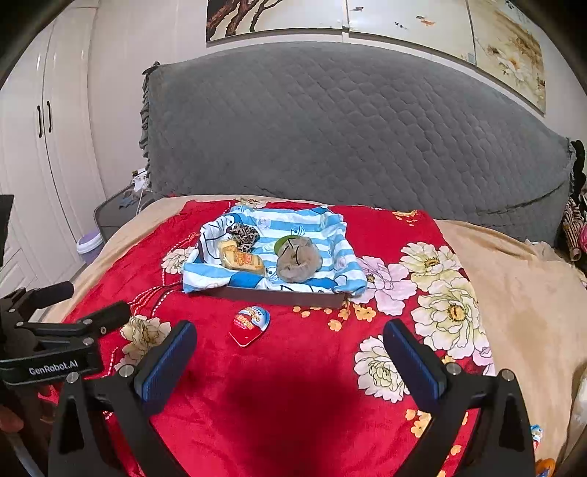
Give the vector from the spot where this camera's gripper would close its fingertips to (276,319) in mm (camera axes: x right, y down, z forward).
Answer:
(-27, 68, 233)

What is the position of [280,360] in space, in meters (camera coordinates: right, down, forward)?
(-0.017, 0.150, 0.300)

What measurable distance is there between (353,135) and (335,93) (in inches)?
6.24

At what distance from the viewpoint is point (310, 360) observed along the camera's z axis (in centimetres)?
29.8

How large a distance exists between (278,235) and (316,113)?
42.8 centimetres

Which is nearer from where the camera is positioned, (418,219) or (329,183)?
(418,219)

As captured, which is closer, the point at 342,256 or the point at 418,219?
the point at 342,256

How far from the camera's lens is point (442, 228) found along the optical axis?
1.996 feet

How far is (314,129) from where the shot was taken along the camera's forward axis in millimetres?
648

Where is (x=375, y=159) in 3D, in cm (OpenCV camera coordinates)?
(27.4, -31.8, 65.7)

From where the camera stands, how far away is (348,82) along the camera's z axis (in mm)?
549

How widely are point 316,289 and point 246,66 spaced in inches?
29.95

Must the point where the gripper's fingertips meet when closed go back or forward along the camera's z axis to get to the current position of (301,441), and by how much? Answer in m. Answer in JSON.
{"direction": "forward", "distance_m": 0.072}

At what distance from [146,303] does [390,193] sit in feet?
2.523

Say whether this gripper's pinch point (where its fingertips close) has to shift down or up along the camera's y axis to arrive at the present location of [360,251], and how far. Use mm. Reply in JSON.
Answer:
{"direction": "up", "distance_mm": 47}

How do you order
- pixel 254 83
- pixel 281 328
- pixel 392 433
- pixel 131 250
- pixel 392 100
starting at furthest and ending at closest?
pixel 254 83
pixel 392 100
pixel 131 250
pixel 281 328
pixel 392 433

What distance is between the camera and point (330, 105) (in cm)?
59.9

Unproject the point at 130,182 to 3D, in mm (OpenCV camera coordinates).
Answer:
(-1067, -482, 1151)

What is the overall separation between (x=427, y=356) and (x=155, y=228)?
71.0 centimetres

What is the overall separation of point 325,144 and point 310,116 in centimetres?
10.9

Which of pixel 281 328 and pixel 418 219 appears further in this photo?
pixel 418 219

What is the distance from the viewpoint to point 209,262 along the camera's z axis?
1.539 feet

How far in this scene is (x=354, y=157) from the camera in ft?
2.195

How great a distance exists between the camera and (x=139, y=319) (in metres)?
0.330

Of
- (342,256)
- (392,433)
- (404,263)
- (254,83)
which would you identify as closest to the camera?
(392,433)

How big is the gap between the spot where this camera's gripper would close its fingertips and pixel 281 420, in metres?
0.195

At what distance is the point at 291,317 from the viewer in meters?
0.366
